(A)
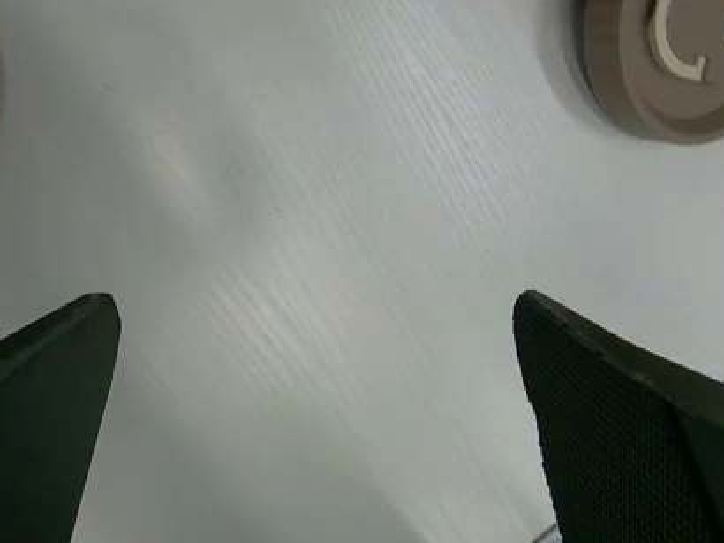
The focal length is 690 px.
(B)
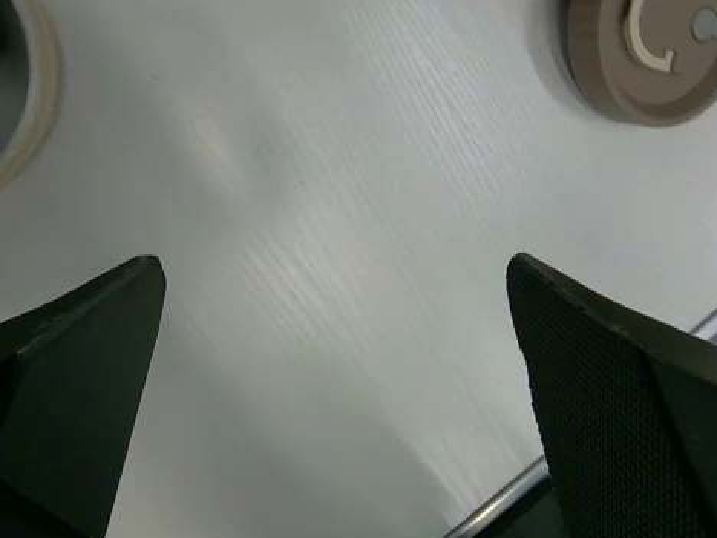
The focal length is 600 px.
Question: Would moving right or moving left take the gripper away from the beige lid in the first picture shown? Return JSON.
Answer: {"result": "left"}

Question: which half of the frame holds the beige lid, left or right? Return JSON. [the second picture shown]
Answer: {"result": "right"}

